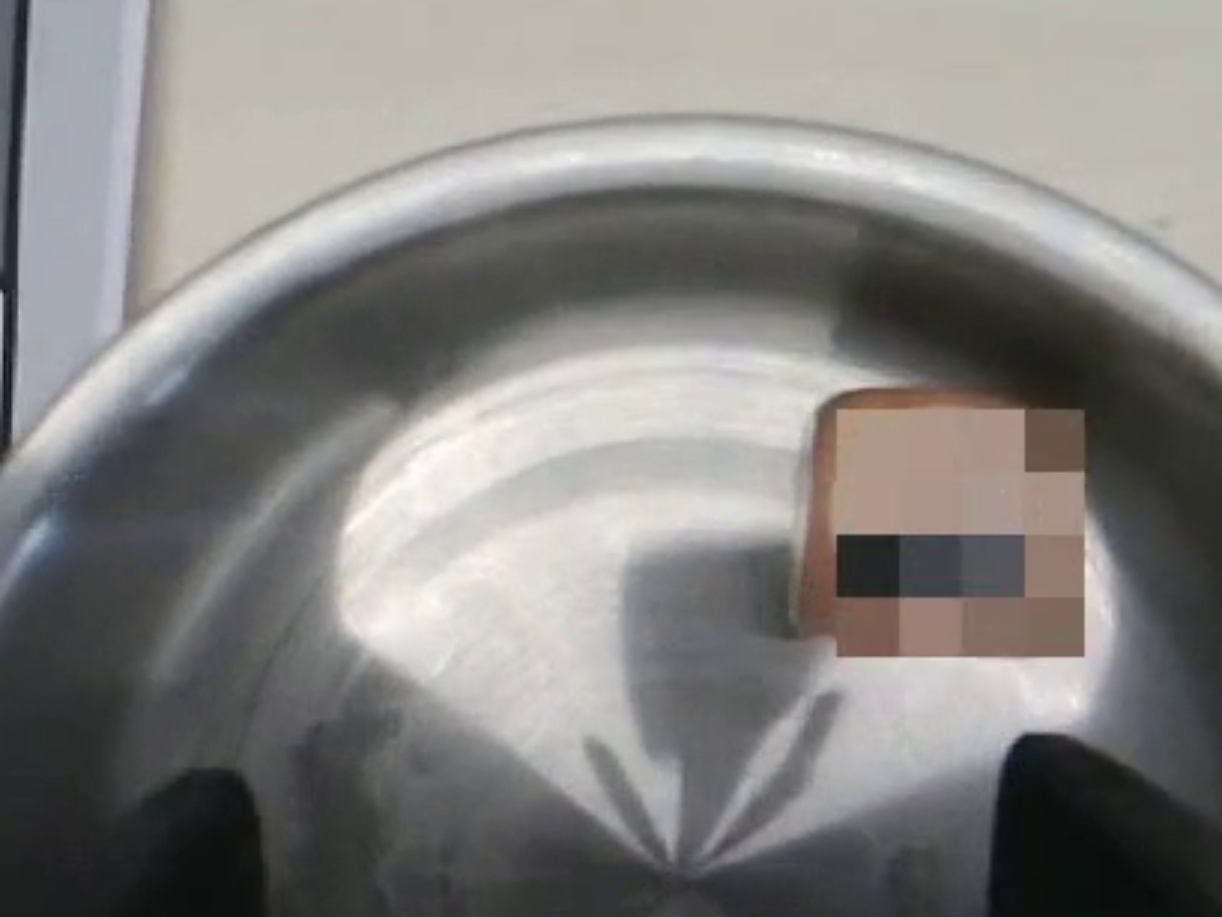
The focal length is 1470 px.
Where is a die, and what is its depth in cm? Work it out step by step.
Location: (942, 521)
Edges: (804, 520), (1085, 528)
Apparent size = sqrt((1085 - 804)^2 + (528 - 520)^2) = 281 px
True size ≈ 3.0 cm
Distance from the camera = focal length * true size / apparent size = 1470 * 3.0 / 281 = 15.7 cm
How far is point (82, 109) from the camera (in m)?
0.208
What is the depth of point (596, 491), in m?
0.195
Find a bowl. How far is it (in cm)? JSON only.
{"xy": [512, 174], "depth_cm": 15.8}
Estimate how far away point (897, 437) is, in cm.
16.4
